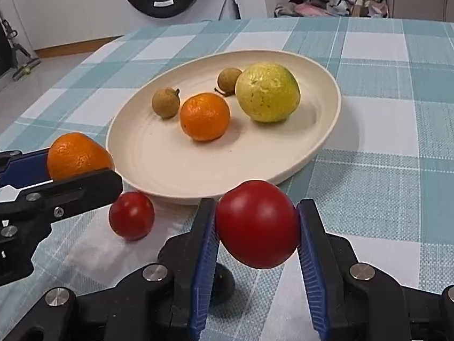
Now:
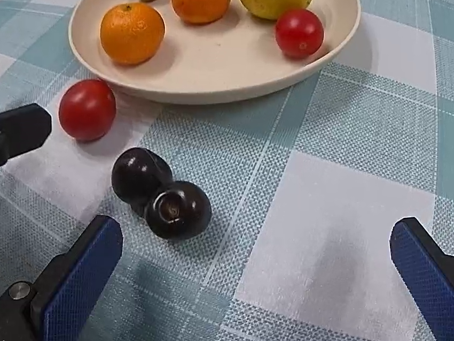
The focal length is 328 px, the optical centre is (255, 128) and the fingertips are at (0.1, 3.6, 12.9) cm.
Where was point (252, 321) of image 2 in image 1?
out of view
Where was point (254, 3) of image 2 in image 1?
[253, 112]
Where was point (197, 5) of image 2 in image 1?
[202, 126]
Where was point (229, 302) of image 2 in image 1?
out of view
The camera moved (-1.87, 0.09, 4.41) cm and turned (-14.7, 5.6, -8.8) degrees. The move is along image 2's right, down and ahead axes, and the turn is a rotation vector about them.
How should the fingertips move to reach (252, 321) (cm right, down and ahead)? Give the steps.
Match in image 1: out of view, so can't triangulate
Depth ≈ 11.2 cm
Right of the camera ≈ -0.1 cm
Down from the camera ≈ 7.5 cm
Offset = (right, down, depth) − fingertips = (-0.1, 7.5, 11.2) − (0.1, 3.6, 12.9) = (-0.2, 3.9, -1.7) cm
Between the fingers? no
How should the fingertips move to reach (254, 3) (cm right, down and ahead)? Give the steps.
Match in image 1: (253, 112)
Lens distortion: small
Without the rotation = (253, 112) rotated by (14.7, -5.6, 8.8) degrees = (229, 22)
Parallax in x = 229 − 254 = -25 px
Pixels from centre = 229 − 255 = -26 px
Depth = (focal length × move right − pixels from centre × move ahead) ÷ parallax = (328 × (-1.87) − (-26) × 4.41) ÷ (-25) = (-613.36 − (-114.66)) ÷ (-25) = -498.7 ÷ (-25) = 19.9 cm
Right of the camera ≈ -0.1 cm
Down from the camera ≈ -8.0 cm
Offset = (right, down, depth) − fingertips = (-0.1, -8.0, 19.9) − (0.1, 3.6, 12.9) = (-0.2, -11.6, 7.0) cm
Between the fingers? no
